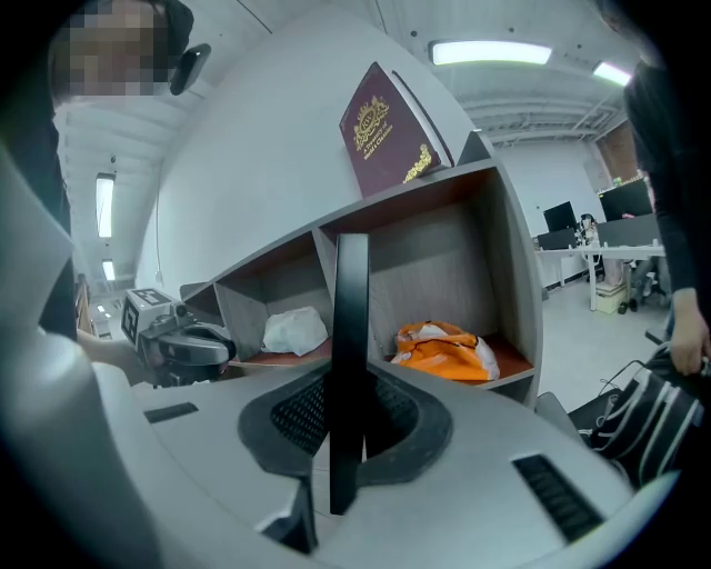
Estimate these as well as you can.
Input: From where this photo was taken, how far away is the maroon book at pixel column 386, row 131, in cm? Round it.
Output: It's 19 cm away.
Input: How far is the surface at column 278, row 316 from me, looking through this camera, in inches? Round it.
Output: Somewhere near 13 in.
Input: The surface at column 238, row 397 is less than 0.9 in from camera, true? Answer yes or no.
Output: no
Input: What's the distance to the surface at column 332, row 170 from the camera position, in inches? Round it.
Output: The surface at column 332, row 170 sits about 14 in away.
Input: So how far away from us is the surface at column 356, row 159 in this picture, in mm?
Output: It's roughly 266 mm from the lens.
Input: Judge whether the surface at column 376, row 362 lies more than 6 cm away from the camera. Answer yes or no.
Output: yes
